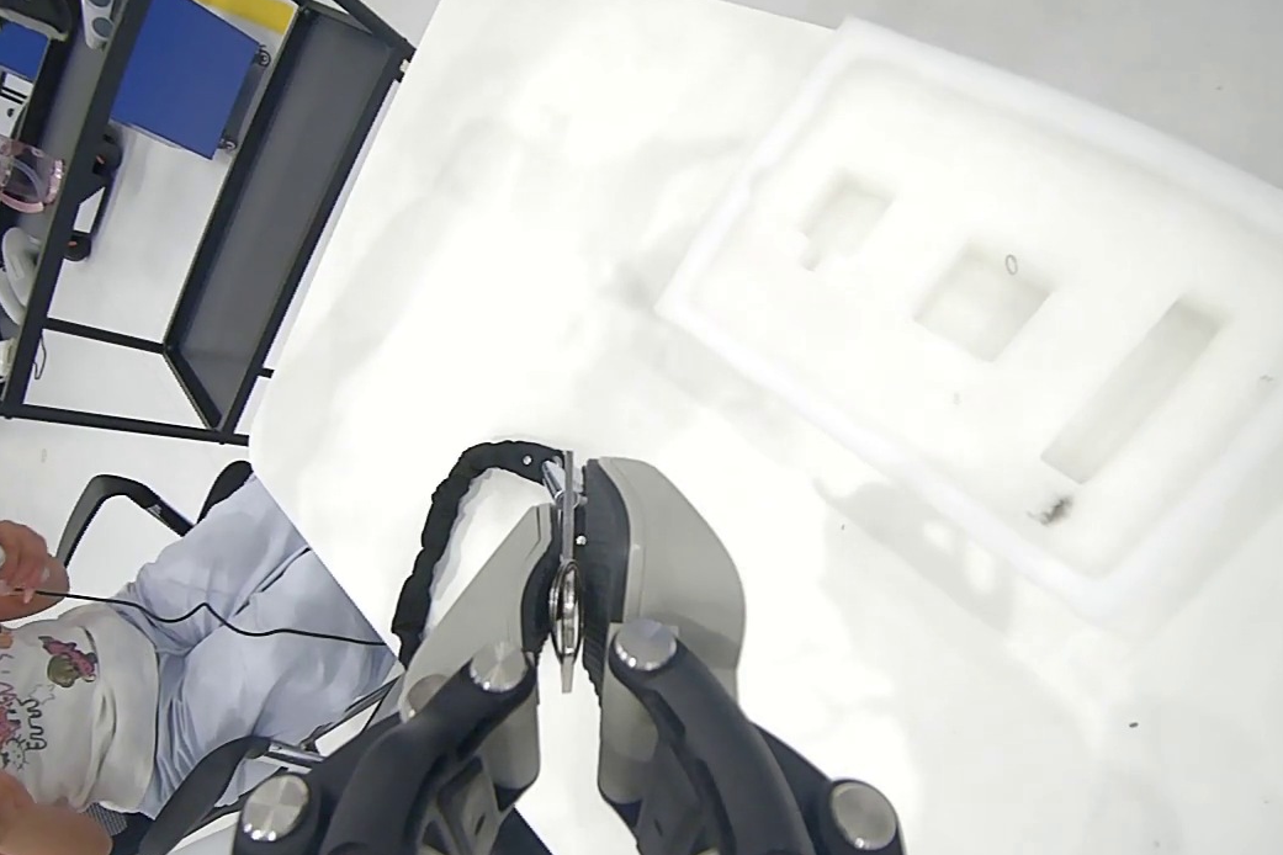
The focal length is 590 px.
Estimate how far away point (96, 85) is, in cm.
73.0
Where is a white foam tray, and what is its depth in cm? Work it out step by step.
Location: (1044, 312)
Opposite edges: (896, 480), (1145, 129)
Apparent span = √((1145 - 896)² + (480 - 129)²) = 430 px
Physical span ≈ 21.0 cm
Depth = focal length × physical span / apparent span = 590 × 21.0 / 430 = 28.8 cm
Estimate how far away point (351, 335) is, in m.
0.617
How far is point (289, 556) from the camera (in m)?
0.829
